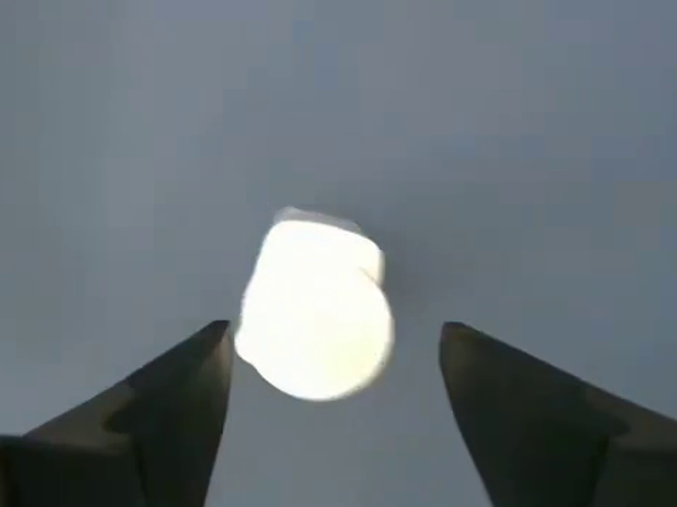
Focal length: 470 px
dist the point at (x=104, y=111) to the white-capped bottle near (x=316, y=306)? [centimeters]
approx. 13.2 centimetres
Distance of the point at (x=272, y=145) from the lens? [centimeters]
approx. 19.3 centimetres
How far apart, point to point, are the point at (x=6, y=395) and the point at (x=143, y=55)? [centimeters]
approx. 16.5 centimetres
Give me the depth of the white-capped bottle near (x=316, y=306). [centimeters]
approx. 11.9 centimetres
